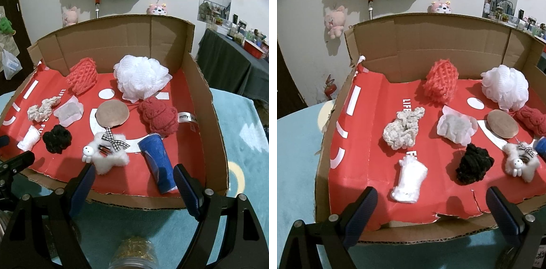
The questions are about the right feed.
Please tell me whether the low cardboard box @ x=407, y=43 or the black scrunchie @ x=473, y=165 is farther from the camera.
The low cardboard box
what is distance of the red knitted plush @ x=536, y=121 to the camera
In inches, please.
6.7 inches
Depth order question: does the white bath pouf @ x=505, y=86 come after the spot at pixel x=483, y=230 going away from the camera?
Yes
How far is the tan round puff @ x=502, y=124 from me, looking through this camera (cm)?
18.5 centimetres
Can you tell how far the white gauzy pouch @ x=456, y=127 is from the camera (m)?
0.180 metres
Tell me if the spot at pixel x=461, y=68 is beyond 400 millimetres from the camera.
No
